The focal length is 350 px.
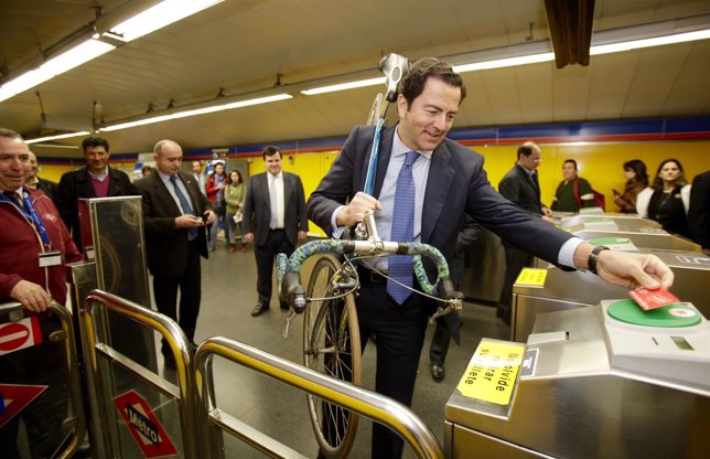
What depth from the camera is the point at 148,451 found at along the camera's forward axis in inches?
49.8

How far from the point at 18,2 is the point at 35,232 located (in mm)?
4016

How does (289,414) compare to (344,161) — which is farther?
(289,414)

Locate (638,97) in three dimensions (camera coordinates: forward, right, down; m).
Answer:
(4.96, 3.98, -1.85)

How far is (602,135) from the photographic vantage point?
557 cm

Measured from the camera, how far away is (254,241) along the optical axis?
3.63m

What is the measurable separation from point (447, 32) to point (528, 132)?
2.59 metres

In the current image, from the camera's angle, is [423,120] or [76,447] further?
[76,447]

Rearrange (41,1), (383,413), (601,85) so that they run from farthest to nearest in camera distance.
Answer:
(601,85) > (41,1) > (383,413)

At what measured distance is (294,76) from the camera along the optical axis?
638cm

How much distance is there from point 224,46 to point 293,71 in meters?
1.25

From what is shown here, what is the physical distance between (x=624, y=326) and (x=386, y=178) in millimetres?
740

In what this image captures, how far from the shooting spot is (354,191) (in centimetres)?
126

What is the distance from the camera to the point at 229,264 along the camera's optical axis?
603cm

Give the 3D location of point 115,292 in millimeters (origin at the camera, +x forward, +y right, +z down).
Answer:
(1732, -1174, 310)

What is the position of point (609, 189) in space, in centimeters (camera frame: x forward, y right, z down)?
(565, 406, -64)

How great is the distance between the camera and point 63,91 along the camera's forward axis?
7453 millimetres

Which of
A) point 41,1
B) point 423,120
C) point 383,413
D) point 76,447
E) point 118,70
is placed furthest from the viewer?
point 118,70

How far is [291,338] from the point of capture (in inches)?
124

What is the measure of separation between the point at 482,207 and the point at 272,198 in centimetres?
265

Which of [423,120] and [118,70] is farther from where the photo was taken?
[118,70]

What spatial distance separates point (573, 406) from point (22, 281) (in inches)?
71.3

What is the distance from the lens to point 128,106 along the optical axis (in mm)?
8719
